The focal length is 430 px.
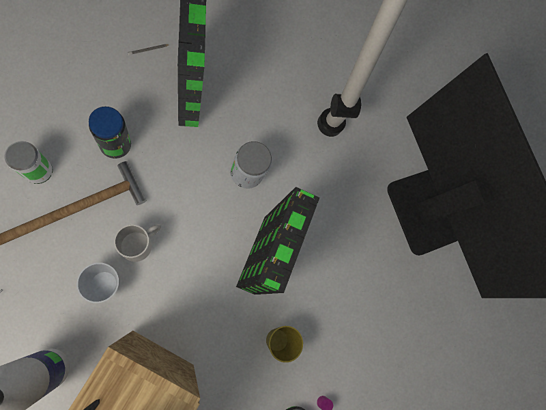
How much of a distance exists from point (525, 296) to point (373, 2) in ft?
3.15

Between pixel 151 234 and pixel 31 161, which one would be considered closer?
pixel 31 161

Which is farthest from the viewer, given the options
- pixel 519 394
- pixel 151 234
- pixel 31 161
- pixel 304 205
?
pixel 519 394

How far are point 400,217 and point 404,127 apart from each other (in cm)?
27.9

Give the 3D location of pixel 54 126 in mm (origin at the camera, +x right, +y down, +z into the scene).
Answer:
(-543, -195, 1074)

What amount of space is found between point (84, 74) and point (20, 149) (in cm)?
29.3

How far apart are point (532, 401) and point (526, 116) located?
0.85m

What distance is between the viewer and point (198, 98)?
98.6cm

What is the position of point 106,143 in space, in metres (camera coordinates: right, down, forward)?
(-0.378, -0.139, 0.980)

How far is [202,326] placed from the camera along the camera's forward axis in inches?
41.23

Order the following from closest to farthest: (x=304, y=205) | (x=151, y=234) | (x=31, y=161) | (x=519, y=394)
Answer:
(x=304, y=205) → (x=31, y=161) → (x=151, y=234) → (x=519, y=394)

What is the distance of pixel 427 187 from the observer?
1245mm

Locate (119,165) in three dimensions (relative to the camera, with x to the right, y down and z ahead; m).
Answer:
(-0.380, -0.097, 1.065)

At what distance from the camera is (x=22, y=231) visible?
987 mm

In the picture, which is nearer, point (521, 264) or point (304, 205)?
point (304, 205)

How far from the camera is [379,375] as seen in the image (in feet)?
3.65

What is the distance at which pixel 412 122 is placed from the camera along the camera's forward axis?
1.16 metres

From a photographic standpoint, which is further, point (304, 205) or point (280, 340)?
point (280, 340)

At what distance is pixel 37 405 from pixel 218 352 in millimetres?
403

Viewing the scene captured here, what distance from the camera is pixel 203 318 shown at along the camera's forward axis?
1.05 m

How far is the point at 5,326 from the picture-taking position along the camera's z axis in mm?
961

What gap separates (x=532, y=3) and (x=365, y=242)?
107.5 centimetres

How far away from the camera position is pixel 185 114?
107.0 centimetres
